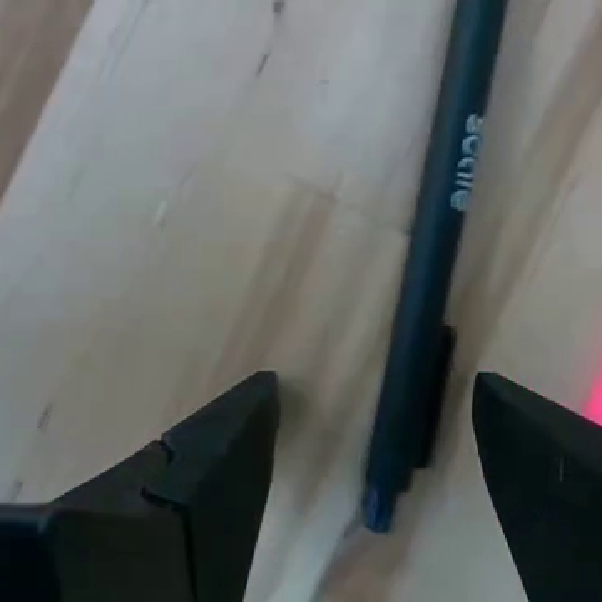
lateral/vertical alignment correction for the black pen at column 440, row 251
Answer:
right: 0.010 m and up: 0.030 m
